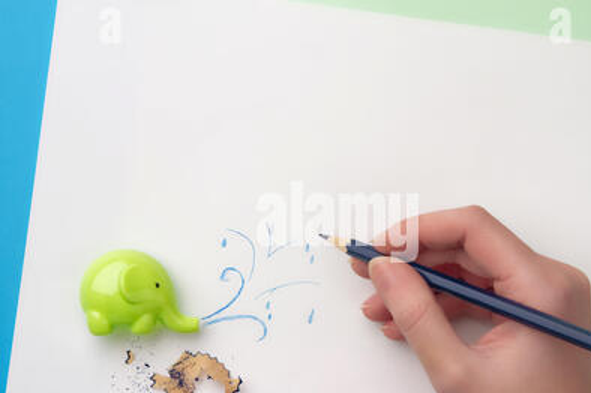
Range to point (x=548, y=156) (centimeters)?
34.6 cm

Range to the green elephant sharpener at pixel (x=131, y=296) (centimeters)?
28.4 cm

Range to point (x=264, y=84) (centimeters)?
33.0 cm

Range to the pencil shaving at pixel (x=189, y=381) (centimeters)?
30.2 cm

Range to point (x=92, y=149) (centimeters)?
31.3 cm

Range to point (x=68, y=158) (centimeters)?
31.2 cm

